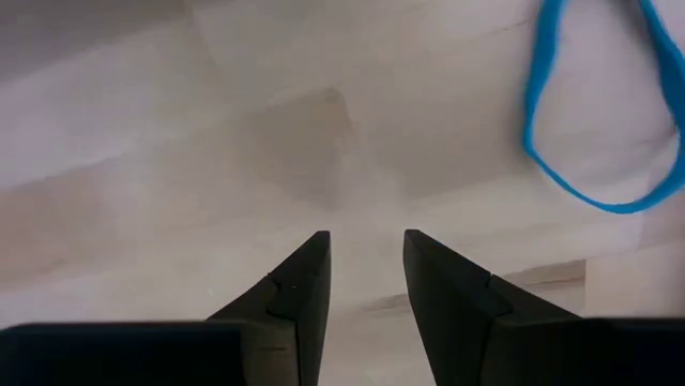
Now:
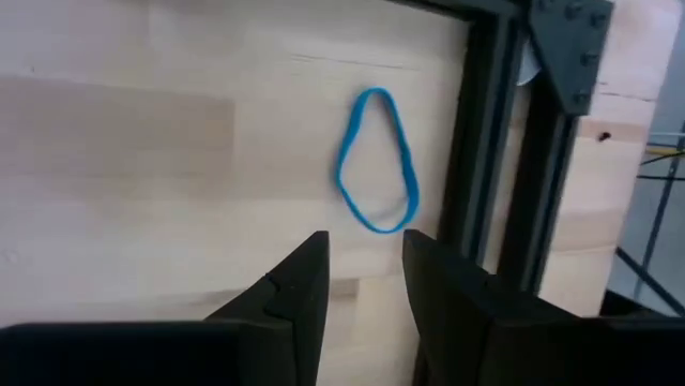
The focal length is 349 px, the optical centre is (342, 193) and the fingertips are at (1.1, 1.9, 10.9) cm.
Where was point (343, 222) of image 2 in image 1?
[547, 197]
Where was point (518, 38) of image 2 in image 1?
out of view
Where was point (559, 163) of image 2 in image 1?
out of view
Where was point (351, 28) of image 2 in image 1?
out of view
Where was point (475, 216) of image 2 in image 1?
out of view
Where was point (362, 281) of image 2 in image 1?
[590, 262]
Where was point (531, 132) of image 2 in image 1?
out of view
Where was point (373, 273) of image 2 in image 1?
[608, 251]
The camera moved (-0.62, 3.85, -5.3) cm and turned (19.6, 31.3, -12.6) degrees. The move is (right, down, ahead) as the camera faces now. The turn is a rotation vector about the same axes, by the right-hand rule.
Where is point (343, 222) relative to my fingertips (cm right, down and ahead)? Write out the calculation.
Match in image 1: (547, 197)
Lens distortion: small
Corrected for the turn = (547, 197) rotated by (-19.6, -31.3, 12.6) degrees = (325, 337)
Disparity in y = 337 - 222 = 115 px
Pixels from centre = 337 - 193 = 144 px
Depth = (focal length · move down - pixels from centre · move ahead) / disparity = (349 · 3.85 - 144 · (-5.3)) / 115 = (1343.65 - (-763.2)) / 115 = 2106.85 / 115 = 18.3 cm
Right of the camera = (x - centre x) · depth / focal length = (343 - 342) · 18.3 / 349 = 0.1 cm
Down from the camera = (y - centre y) · depth / focal length = (222 - 193) · 18.3 / 349 = 1.5 cm
From the fingertips = (right, down, depth) - fingertips = (0.1, 1.5, 18.3) - (1.1, 1.9, 10.9) = (-1.0, -0.4, 7.4) cm
Would closing now pinch that exact spot? no
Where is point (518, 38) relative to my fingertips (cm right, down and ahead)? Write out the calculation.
Match in image 1: out of view, so can't triangulate
Depth by eye ≈ 17.6 cm
Right of the camera = (x - centre x) · depth / focal length = (518 - 342) · 17.6 / 349 = 8.9 cm
Down from the camera = (y - centre y) · depth / focal length = (38 - 193) · 17.6 / 349 = -7.8 cm
From the fingertips = (right, down, depth) - fingertips = (8.9, -7.8, 17.6) - (1.1, 1.9, 10.9) = (7.8, -9.7, 6.7) cm
Would closing now pinch that exact spot? no
